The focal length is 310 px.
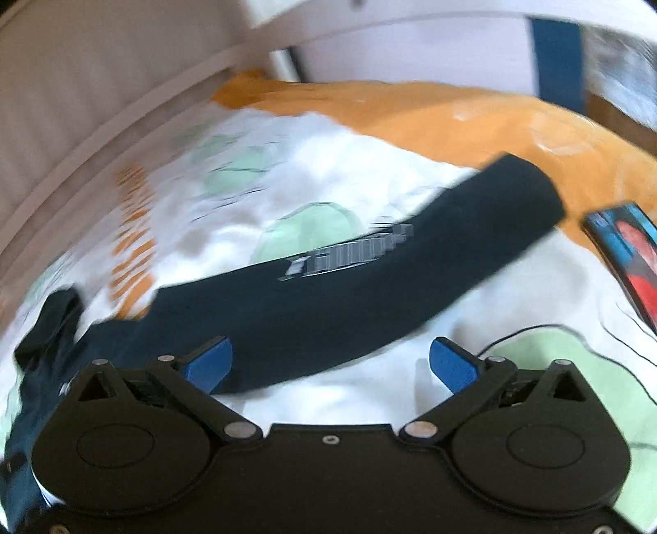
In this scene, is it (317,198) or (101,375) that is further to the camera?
(317,198)

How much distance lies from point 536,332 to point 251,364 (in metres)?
0.17

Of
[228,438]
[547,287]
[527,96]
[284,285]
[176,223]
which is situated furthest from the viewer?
[176,223]

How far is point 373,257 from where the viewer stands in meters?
0.21

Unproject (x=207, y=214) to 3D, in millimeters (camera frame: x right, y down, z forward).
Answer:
(-169, -76, 382)

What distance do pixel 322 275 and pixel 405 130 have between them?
0.652ft

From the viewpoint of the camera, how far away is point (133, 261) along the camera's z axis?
1.289 ft

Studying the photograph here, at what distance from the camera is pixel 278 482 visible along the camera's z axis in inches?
1.69

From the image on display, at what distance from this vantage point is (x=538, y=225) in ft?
0.57

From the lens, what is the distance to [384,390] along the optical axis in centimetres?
15.2

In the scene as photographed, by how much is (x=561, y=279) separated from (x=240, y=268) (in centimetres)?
25.4

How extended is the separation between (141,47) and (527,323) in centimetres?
120.5

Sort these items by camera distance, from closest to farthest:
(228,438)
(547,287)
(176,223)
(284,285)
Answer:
(228,438) < (547,287) < (284,285) < (176,223)

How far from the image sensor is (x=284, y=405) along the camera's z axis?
0.546 ft

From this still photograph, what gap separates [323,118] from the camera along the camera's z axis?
1.301ft

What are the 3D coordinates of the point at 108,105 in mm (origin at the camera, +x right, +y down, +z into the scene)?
(-759, -559, 711)

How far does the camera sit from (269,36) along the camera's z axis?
0.69 m

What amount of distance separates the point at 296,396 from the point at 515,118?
0.31 meters

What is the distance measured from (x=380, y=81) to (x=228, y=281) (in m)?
0.45

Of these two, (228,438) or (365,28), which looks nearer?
(228,438)

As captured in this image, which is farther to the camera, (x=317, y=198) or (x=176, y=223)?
(x=176, y=223)

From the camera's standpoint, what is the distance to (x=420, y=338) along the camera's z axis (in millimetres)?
165

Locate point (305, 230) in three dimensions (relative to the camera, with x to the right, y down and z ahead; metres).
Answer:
(-0.026, -0.038, 0.285)
